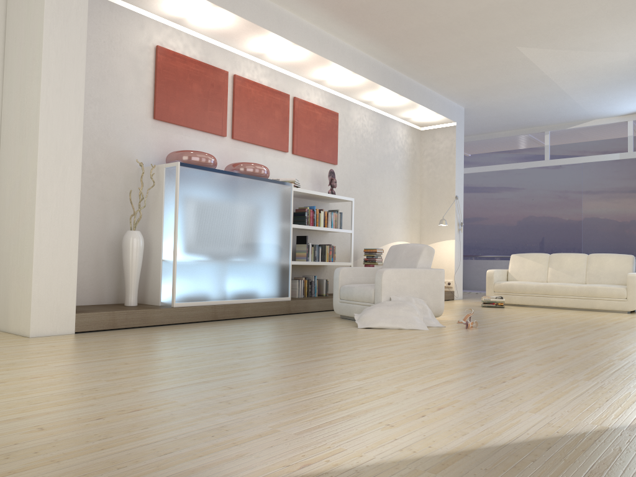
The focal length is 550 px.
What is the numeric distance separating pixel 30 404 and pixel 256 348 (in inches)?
69.5

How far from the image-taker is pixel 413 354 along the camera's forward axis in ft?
12.4

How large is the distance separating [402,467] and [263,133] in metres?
5.89

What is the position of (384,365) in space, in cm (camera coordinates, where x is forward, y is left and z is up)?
(335, -40, -77)

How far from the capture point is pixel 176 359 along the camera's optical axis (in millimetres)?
3386

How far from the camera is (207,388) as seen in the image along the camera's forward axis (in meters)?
2.65

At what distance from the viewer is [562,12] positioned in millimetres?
6391

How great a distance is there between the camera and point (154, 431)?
6.46 ft

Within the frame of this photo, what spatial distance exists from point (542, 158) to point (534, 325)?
12.1 meters

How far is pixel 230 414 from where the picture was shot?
220 cm

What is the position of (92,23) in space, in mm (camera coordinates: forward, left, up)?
(5347, 2192, 2089)

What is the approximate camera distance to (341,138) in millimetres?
8510

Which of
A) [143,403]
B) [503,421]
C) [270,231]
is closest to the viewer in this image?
[503,421]

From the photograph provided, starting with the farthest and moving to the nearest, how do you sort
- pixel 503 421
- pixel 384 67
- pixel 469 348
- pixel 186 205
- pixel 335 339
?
pixel 384 67 → pixel 186 205 → pixel 335 339 → pixel 469 348 → pixel 503 421

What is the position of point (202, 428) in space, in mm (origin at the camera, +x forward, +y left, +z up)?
(2010, 423, -695)

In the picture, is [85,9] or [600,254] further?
[600,254]

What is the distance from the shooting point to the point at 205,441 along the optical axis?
6.14 feet

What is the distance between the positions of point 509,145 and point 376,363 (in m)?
11.0

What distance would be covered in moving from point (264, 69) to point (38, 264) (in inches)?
161

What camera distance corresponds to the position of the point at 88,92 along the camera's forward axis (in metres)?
5.31

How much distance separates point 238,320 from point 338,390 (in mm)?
3227

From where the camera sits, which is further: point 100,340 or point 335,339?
point 335,339
